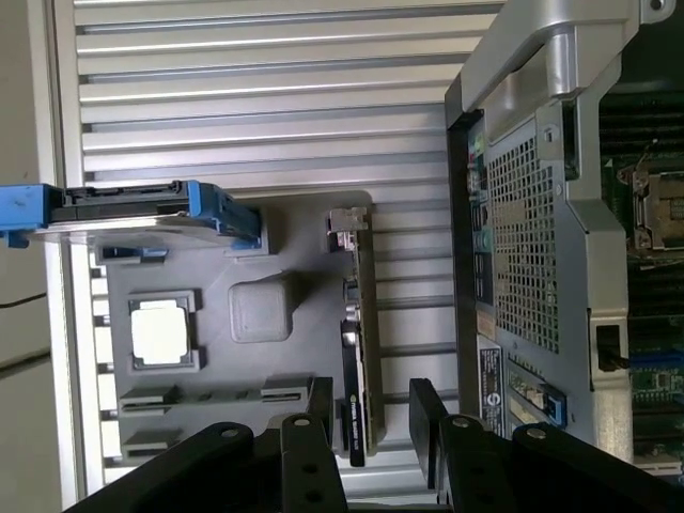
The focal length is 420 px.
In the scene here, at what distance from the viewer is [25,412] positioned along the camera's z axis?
122.2cm

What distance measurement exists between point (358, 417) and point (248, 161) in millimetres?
215

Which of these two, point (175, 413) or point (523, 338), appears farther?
point (175, 413)

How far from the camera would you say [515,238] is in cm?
24.8

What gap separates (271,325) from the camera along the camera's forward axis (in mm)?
204

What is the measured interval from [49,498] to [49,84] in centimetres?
137.5

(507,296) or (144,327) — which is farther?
(144,327)

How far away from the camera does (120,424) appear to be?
1.123 feet

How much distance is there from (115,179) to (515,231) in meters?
0.309

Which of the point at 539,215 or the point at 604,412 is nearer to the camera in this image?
the point at 604,412

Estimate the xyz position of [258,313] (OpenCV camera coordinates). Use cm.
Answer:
(-4.1, 2.5, 20.3)

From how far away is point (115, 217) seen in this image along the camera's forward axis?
19.2 cm

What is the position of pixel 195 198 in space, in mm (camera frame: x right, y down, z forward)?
(-64, -27, 182)

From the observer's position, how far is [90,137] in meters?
0.346

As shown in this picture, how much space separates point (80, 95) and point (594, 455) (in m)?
0.412

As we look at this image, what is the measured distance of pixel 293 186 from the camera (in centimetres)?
34.6

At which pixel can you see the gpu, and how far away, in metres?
(358, 354), 0.268 metres

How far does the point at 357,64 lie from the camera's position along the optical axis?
345 millimetres
